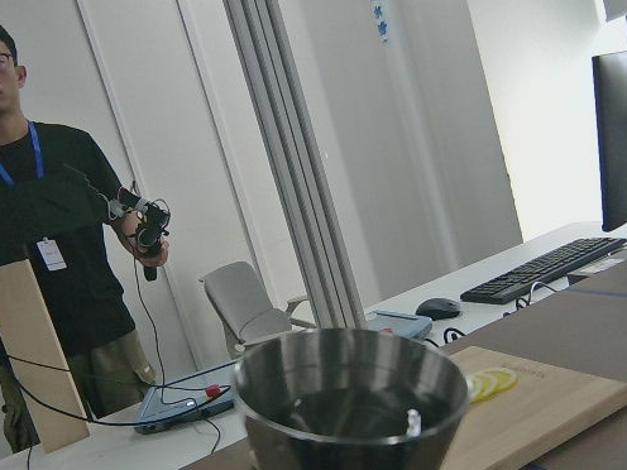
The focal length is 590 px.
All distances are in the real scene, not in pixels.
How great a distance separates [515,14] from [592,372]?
7.403 ft

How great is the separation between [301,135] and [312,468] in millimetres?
610

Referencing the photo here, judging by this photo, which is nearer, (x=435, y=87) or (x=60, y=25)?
(x=60, y=25)

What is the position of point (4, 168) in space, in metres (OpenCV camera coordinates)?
(-0.860, -0.185, 1.623)

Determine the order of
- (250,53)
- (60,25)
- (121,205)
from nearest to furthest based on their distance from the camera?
1. (250,53)
2. (121,205)
3. (60,25)

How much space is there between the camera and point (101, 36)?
2.49 metres

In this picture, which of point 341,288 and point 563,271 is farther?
point 563,271

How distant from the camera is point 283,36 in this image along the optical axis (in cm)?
73.8

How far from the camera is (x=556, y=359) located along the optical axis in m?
0.71

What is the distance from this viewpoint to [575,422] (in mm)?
539

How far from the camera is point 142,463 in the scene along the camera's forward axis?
1.00 meters

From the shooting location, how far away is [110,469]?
1.01 metres

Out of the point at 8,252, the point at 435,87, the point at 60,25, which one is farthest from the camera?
the point at 435,87

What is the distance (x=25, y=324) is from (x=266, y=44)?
2.634 ft

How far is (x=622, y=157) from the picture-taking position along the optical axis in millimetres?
1118

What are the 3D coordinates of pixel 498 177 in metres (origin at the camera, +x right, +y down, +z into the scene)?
(0.797, -0.247, 2.571)

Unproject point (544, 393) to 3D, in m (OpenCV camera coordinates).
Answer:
(0.236, 0.162, 0.601)

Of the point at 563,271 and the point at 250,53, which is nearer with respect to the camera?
the point at 250,53

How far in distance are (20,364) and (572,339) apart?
1.02 meters

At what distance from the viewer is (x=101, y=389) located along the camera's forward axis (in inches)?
62.86

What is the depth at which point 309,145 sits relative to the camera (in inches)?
29.50

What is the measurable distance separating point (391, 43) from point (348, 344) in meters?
2.63

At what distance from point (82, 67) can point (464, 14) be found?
62.57 inches
